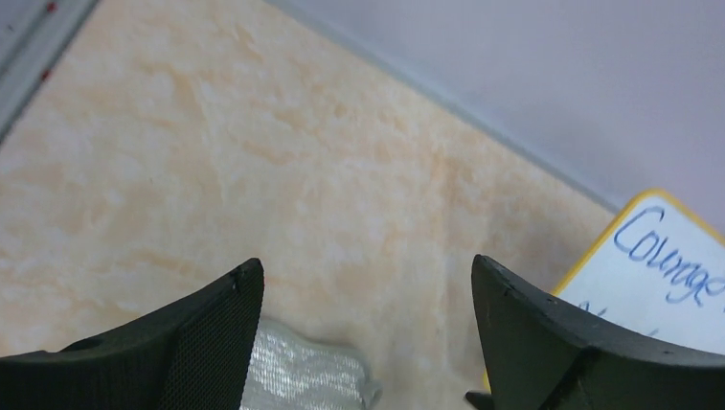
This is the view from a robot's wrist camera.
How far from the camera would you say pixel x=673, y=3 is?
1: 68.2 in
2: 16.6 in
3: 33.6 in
2

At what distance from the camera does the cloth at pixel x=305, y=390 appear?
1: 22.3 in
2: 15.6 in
2

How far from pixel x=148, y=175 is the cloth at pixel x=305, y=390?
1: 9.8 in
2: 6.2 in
1

